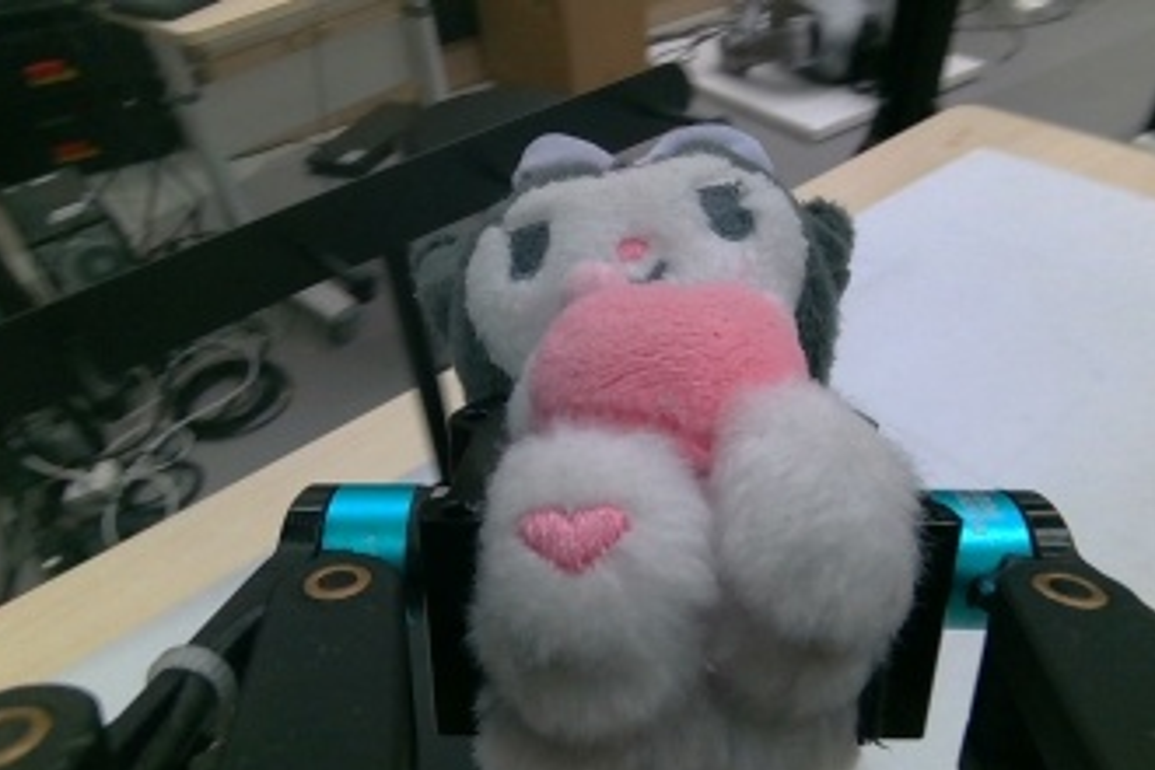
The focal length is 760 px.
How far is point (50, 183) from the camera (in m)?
1.484
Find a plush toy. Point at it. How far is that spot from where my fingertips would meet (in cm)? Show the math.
Where the fingertips would meet: pixel (646, 470), depth ≈ 11.4 cm
Plush toy: pixel (701, 561), depth ≈ 6.1 cm
Ahead = object depth - fingertip depth = 6.1 - 11.4 = -5.3 cm
Right of the fingertips ≈ 0.0 cm
Down from the fingertips ≈ 0.4 cm
Distance = √(ahead² + right² + down²) = √((-5.3)² + 0.0² + 0.4²) = 5.3 cm
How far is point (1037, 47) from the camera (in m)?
2.620
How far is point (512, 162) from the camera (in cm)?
25.1
